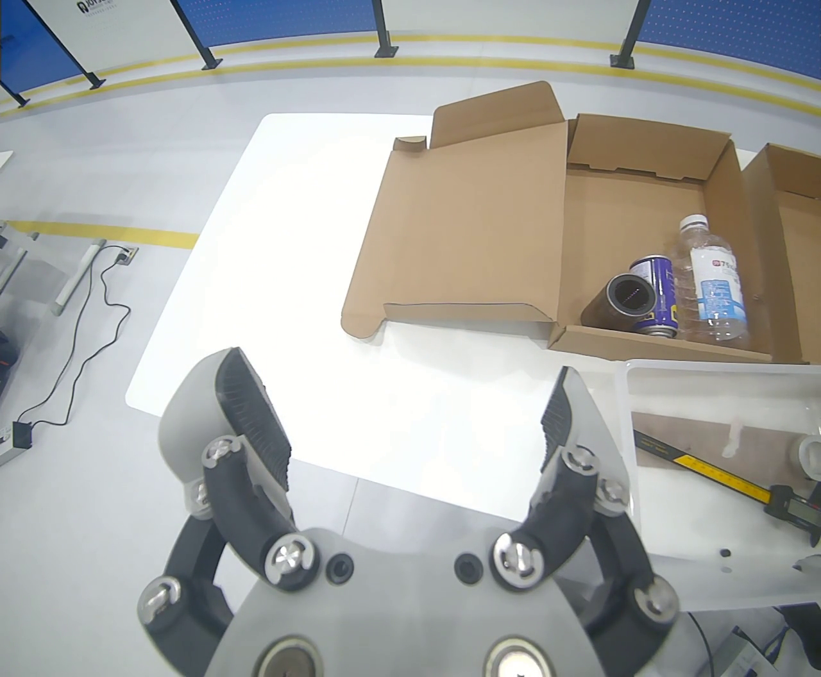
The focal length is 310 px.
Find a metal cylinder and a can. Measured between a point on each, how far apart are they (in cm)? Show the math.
Metal cylinder: pixel (625, 299), depth ≈ 32.7 cm
Can: pixel (657, 268), depth ≈ 34.1 cm
Gap across the image ≈ 6.3 cm
Depth gap = 34.1 − 32.7 = 1.4 cm
Distance = √(gap across the image² + depth gap²) = √(6.3² + 1.4²) = 6.5 cm
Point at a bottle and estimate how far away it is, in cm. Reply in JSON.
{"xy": [708, 288], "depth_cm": 30.8}
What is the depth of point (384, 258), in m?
0.436
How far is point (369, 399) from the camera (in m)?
0.387
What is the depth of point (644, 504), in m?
0.309
